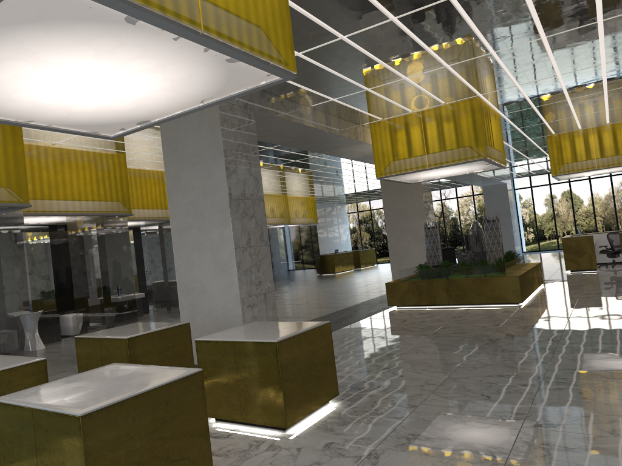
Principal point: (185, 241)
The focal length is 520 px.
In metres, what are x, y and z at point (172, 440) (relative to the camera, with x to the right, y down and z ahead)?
(-0.12, 1.81, 4.68)

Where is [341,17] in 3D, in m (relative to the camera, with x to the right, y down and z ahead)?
(2.57, -3.64, 8.45)

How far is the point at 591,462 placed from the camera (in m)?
4.76

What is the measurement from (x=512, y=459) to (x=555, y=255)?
118 ft

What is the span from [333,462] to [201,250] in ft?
19.6

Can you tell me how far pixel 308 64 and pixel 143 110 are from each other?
5.38 m

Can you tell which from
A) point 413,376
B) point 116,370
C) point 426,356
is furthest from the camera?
point 426,356

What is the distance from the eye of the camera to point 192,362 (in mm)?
9034

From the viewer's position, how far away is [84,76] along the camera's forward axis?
5.11m

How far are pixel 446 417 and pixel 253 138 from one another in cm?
685

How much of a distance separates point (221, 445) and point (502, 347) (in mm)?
6460

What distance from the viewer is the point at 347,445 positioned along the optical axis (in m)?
5.77

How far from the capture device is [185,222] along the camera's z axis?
11071mm

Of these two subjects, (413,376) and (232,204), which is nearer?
(413,376)

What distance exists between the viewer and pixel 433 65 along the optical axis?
11.4 meters

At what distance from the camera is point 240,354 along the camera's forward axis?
6595mm

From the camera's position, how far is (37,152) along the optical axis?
47.1ft

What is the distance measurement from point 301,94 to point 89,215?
6.99 m

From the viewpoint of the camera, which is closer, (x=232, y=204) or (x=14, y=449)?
(x=14, y=449)

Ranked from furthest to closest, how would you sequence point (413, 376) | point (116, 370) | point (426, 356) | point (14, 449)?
1. point (426, 356)
2. point (413, 376)
3. point (116, 370)
4. point (14, 449)

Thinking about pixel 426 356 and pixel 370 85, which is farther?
pixel 370 85

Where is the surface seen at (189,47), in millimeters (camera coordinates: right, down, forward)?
(44, -1752, 4679)

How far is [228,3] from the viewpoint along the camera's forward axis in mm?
4823
